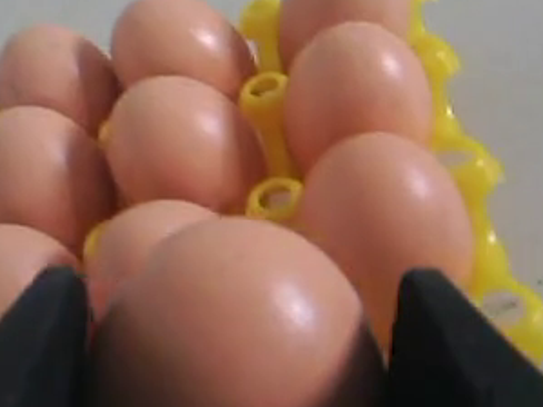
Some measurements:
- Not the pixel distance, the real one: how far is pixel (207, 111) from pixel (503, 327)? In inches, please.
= 3.9
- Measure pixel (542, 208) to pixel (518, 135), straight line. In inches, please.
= 1.3
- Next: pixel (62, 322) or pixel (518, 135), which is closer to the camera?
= pixel (62, 322)
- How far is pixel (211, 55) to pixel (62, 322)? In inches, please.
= 7.6
